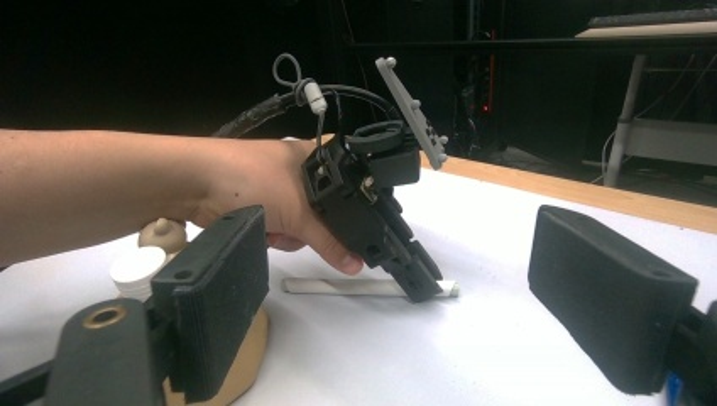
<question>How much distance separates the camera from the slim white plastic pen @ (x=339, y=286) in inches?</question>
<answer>approx. 12 in</answer>
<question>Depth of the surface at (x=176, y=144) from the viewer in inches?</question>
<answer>approx. 9 in</answer>
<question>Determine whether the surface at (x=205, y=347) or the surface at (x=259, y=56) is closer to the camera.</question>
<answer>the surface at (x=205, y=347)</answer>
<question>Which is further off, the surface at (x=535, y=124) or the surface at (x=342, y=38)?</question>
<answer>the surface at (x=535, y=124)</answer>
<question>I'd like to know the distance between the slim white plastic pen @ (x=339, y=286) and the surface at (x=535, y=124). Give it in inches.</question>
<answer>approx. 76 in</answer>
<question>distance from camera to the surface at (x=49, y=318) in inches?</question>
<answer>approx. 12 in</answer>
